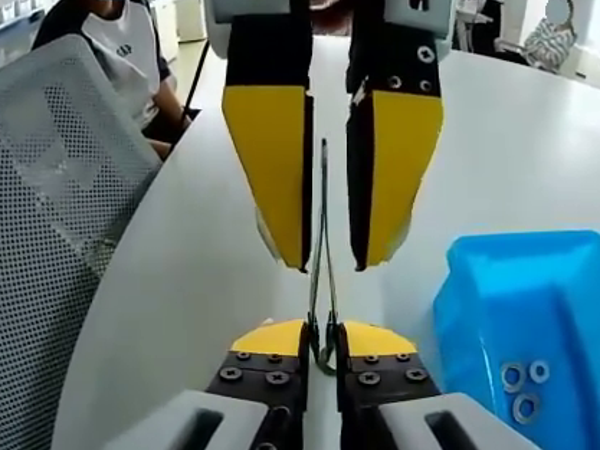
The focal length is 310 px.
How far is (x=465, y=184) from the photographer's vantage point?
9.41 inches

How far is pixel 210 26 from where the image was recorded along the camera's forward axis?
2.74 inches

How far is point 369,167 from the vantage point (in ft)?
0.24

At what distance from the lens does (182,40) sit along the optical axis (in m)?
3.31

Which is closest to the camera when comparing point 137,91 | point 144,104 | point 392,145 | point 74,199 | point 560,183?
point 392,145

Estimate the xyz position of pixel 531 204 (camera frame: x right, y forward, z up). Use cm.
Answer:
(20.9, 21.7, 1.2)

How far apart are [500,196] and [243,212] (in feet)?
0.72

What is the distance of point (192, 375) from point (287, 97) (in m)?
0.14

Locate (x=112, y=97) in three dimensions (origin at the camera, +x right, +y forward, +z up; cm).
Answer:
(-17.1, 21.7, 10.7)

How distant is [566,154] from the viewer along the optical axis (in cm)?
27.4

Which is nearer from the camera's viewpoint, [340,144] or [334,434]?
[334,434]

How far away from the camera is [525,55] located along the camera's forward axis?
147.6 cm

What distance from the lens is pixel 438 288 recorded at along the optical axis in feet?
0.57

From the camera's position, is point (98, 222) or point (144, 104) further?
point (144, 104)

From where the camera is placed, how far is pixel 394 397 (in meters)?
0.07

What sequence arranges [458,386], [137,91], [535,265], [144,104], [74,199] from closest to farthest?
1. [458,386]
2. [535,265]
3. [74,199]
4. [137,91]
5. [144,104]

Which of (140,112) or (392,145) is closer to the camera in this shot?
(392,145)

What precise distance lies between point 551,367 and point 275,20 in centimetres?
21.8

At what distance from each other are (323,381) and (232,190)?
0.16m

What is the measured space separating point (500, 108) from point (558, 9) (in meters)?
2.03

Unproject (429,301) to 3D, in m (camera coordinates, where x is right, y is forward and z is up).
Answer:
(0.076, 0.168, -0.048)

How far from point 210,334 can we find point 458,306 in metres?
0.13

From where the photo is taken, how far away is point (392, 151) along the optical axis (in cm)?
7.2
